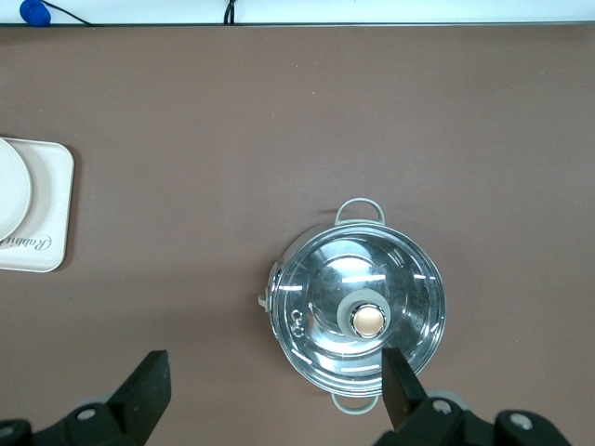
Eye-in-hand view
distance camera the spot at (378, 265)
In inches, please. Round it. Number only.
23

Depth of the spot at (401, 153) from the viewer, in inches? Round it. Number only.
25

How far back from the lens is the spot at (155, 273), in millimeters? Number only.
619

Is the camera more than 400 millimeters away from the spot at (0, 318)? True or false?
true

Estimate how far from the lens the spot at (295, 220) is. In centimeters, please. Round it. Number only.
63

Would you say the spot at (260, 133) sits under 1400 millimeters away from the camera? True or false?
true

